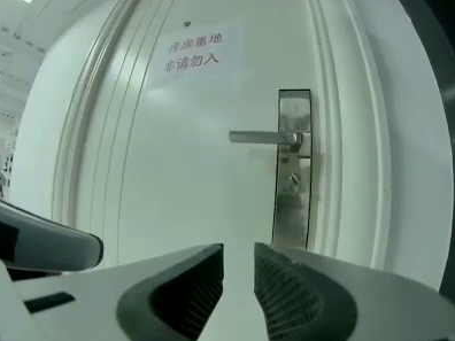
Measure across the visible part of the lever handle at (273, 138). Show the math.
Real size ≈ 12.6 cm
Opposite edges: (229, 138), (298, 138)
Apparent size = 298 - 229 = 69 px
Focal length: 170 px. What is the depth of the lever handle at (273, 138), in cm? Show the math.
Distance from the camera = focal length · real size / apparent size = 170 · 12.6 / 69 = 31.0 cm
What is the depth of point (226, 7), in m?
0.458
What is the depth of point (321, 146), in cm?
31.9
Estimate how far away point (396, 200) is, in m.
0.243
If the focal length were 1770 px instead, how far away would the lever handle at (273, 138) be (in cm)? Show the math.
Distance from the camera = focal length · real size / apparent size = 1770 · 12.6 / 69 = 323.2 cm
